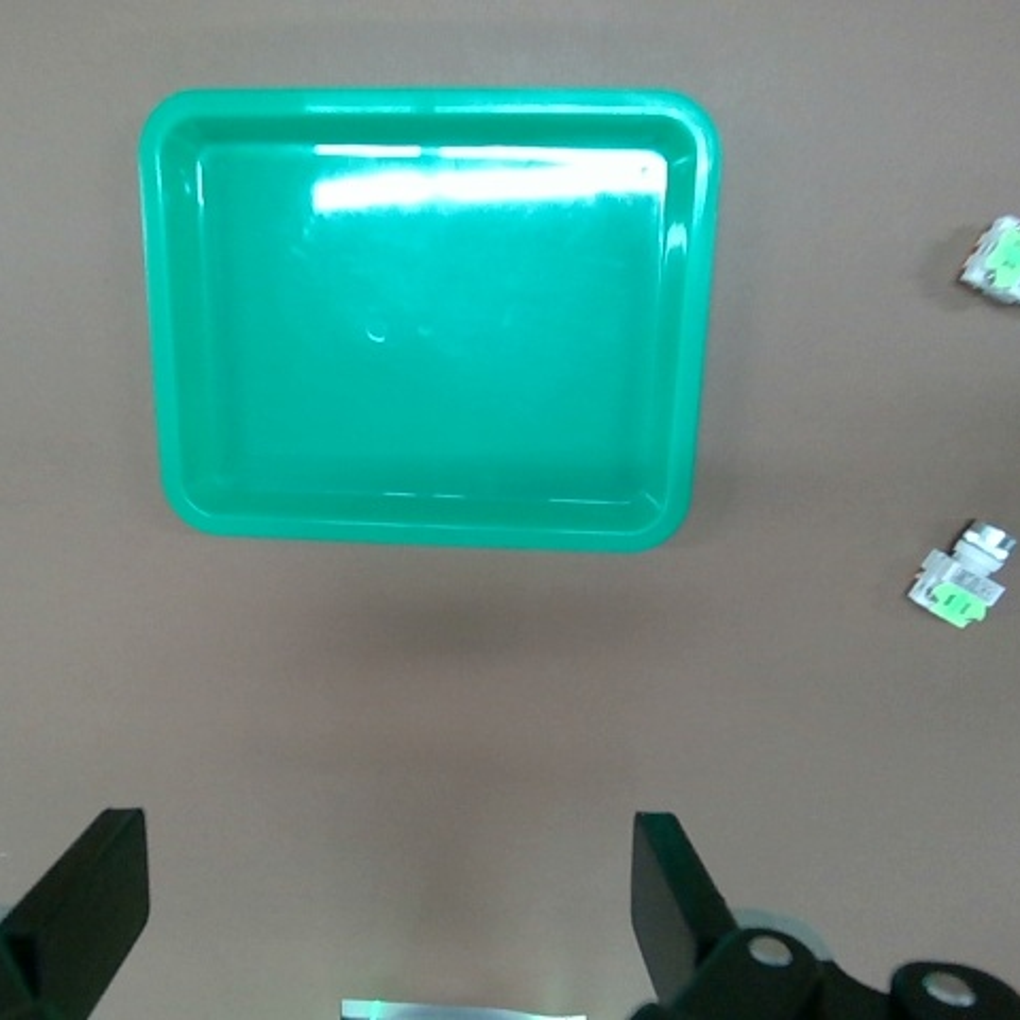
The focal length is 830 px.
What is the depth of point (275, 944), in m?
0.64
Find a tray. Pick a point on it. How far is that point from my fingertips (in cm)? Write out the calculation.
Where the fingertips would meet: at (392, 830), depth ≈ 16.4 cm
Tray: at (428, 321), depth ≈ 51.0 cm
Forward = object depth − fingertip depth = 51.0 − 16.4 = 34.6 cm
Right of the fingertips ≈ 0.0 cm
Down from the fingertips ≈ -18.4 cm
Total distance = √(forward² + right² + down²) = √(34.6² + 0.0² + (-18.4)²) = 39.2 cm
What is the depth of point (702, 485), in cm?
52.4
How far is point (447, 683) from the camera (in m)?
0.57
